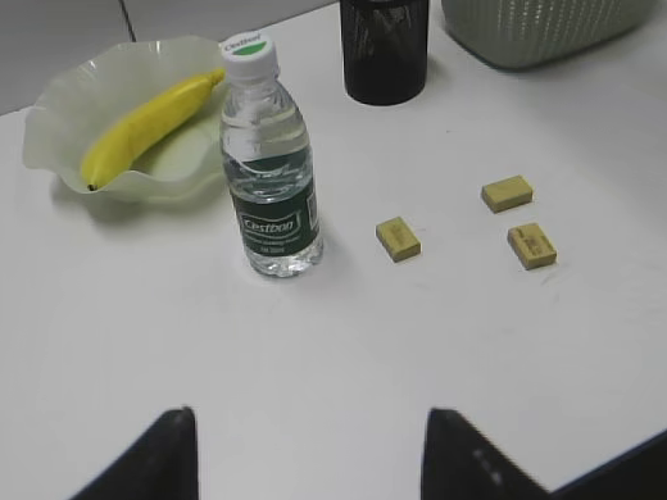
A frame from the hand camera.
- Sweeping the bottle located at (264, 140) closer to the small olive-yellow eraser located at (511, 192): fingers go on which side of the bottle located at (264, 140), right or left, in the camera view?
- left
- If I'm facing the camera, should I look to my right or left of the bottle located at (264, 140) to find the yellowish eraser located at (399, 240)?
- left
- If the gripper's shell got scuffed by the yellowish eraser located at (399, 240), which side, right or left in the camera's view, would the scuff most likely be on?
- right
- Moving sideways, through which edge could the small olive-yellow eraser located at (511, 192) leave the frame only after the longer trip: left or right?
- left
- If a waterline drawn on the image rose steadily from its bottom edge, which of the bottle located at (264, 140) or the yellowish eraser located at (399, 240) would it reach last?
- the bottle
